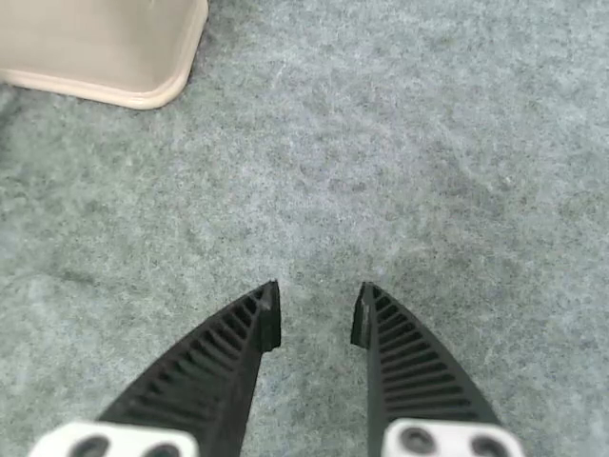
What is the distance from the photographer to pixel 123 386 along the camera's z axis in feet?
0.505

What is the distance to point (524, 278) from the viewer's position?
0.562ft

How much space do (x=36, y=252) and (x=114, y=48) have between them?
0.084 m

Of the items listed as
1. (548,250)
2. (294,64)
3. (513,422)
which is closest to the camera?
(513,422)

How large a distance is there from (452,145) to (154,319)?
14.3cm

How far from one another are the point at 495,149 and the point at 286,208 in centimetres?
9.5

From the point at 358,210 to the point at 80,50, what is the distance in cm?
12.4

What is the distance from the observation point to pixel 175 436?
71 millimetres

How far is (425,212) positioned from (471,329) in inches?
1.92

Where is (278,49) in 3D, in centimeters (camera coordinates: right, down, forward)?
(-1.1, -8.2, 20.4)

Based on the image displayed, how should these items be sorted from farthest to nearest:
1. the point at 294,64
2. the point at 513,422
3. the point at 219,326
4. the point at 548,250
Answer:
the point at 294,64 > the point at 548,250 > the point at 513,422 > the point at 219,326

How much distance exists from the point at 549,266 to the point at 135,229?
0.544 ft

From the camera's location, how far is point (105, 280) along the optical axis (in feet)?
0.544

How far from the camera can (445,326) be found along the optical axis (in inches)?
6.46

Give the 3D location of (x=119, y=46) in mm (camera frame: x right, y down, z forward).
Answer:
(-68, -66, 162)

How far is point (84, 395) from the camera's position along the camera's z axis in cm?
15.2

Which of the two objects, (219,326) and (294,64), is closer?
(219,326)

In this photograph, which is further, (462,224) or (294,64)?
(294,64)

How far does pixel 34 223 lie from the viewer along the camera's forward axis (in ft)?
0.566

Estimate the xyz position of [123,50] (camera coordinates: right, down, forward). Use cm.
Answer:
(-6.7, -6.5, 16.4)

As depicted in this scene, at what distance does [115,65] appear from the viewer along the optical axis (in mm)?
172

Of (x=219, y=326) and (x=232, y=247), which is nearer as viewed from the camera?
(x=219, y=326)

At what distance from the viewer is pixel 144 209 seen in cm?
17.6
